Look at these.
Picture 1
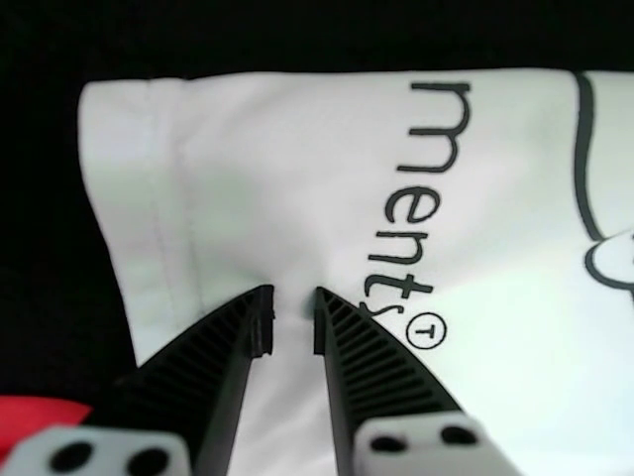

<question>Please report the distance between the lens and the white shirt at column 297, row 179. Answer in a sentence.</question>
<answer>The white shirt at column 297, row 179 sits about 14.0 cm away.</answer>
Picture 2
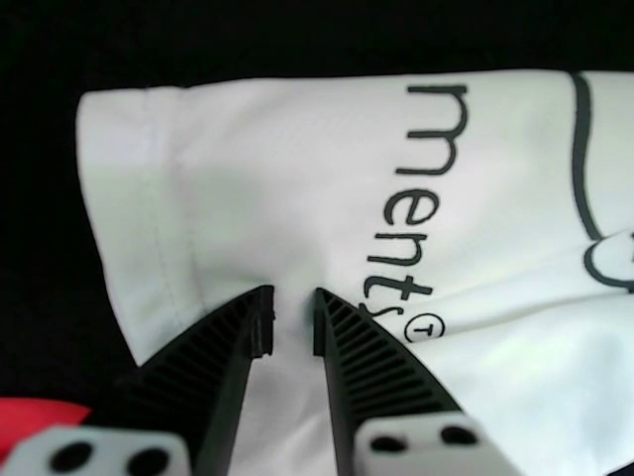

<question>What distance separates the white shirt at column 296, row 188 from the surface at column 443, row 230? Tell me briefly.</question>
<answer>Close to 5.0 cm.</answer>
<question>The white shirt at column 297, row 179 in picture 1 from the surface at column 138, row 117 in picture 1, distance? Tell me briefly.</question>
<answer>About 5.1 cm apart.</answer>
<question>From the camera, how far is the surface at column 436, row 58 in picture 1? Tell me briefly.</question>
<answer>Looks like 13.3 cm.</answer>
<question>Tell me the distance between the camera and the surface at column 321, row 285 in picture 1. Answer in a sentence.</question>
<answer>The surface at column 321, row 285 in picture 1 sits about 15.1 cm away.</answer>
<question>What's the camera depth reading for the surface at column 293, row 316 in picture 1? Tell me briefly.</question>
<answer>Close to 15.3 cm.</answer>
